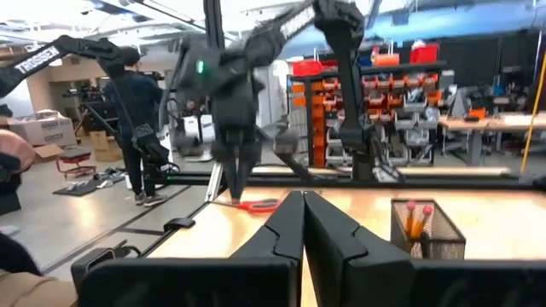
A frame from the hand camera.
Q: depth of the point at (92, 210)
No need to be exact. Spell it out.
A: Nine feet.
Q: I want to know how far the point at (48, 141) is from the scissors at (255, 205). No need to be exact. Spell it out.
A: Sixteen feet.
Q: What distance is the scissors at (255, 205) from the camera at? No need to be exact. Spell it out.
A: Two feet.
